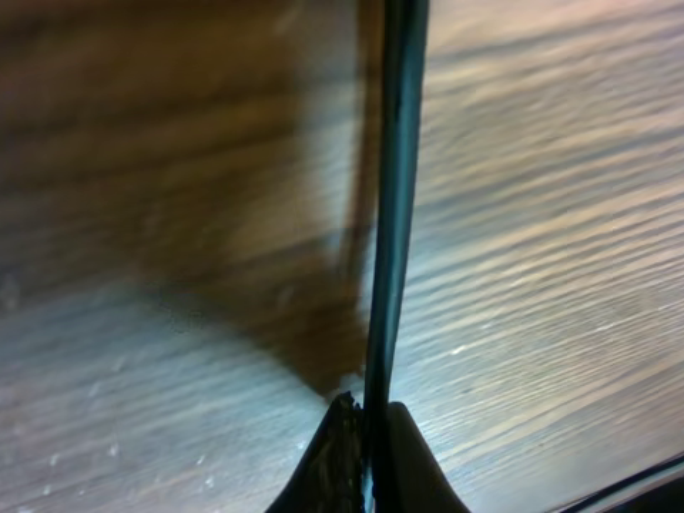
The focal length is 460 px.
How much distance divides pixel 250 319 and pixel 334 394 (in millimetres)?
32

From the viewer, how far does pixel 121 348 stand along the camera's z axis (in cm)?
7.5

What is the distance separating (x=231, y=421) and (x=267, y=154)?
0.199 feet

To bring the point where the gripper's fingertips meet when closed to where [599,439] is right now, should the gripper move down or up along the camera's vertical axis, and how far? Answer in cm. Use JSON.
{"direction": "down", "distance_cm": 4.0}

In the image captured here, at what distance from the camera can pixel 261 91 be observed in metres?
0.054

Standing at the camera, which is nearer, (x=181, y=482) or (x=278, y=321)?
(x=278, y=321)

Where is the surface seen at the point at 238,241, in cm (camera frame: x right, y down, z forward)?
(-1.4, -0.2, 6.7)

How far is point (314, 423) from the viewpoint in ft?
0.347

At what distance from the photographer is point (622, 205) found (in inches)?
3.37

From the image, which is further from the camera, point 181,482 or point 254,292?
point 181,482

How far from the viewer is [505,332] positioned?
104 mm

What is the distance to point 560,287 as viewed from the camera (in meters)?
0.098

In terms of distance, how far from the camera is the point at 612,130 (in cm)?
7.2

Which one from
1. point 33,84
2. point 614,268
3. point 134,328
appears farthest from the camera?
point 614,268

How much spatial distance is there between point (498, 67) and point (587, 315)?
7.6 cm

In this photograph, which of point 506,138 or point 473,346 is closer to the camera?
point 506,138

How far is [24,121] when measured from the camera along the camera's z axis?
0.050 meters

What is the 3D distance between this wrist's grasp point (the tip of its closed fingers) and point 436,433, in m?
0.042

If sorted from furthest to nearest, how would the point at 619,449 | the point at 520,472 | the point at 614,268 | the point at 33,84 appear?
the point at 619,449, the point at 520,472, the point at 614,268, the point at 33,84

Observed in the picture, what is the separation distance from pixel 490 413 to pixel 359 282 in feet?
0.251

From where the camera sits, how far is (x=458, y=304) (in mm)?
91

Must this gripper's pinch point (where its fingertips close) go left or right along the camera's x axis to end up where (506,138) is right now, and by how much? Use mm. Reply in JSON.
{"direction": "right", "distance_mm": 17}

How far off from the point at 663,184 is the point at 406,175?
58 millimetres

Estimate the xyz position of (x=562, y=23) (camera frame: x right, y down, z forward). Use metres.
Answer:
(0.029, -0.031, 0.058)

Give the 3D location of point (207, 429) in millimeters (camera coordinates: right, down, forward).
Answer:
(-27, 35, 95)

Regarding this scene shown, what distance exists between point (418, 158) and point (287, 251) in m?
0.024

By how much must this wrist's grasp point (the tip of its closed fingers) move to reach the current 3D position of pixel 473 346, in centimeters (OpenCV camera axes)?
(2.2, -1.4, 0.9)
